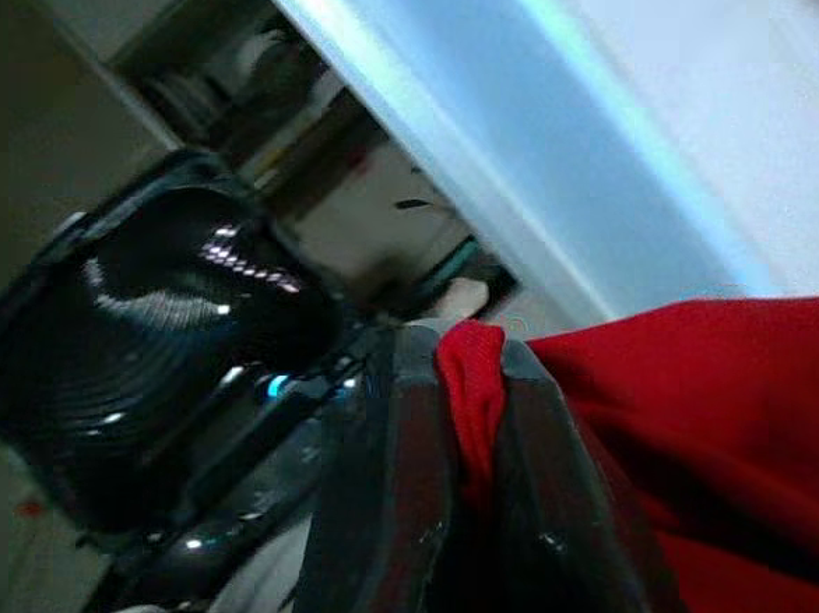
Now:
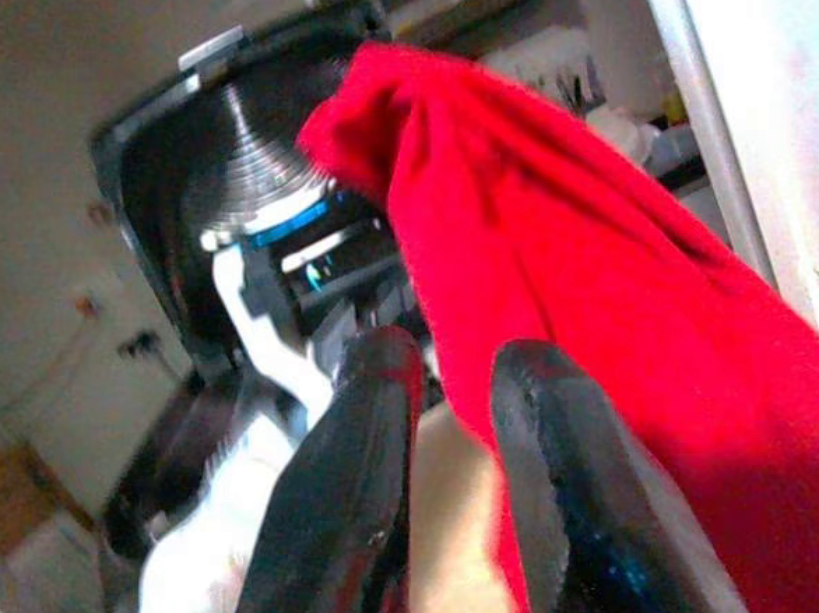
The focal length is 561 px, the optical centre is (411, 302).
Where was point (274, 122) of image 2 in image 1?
[136, 287]
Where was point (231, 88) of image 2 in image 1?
[87, 266]
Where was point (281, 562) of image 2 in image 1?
on the gripper
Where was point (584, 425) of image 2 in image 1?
on the gripper
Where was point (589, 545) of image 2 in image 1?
on the gripper
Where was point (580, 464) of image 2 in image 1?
on the gripper
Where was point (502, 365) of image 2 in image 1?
on the gripper
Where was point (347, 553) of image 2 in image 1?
on the gripper
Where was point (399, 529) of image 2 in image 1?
on the gripper
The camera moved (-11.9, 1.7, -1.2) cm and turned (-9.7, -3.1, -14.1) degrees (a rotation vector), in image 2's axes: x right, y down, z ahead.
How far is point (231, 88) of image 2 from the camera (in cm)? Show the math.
Same point in image 1: (87, 266)
Lens distortion: small
Without the rotation = (87, 266) rotated by (9.7, 3.1, 14.1) degrees = (145, 96)
Parallax in x = 145 - 231 = -86 px
Pixels from centre = 145 - 411 = -266 px
Depth = (focal length * move right - pixels from centre * move ahead) / parallax = (561 * (-11.9) - (-266) * (-1.2)) / (-86) = (-6675.9 - 319.2) / (-86) = -6995.1 / (-86) = 81.3 cm
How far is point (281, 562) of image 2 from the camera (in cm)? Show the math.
Same point in image 1: it moves with the camera, so can't triangulate
Depth by eye: about 5.6 cm
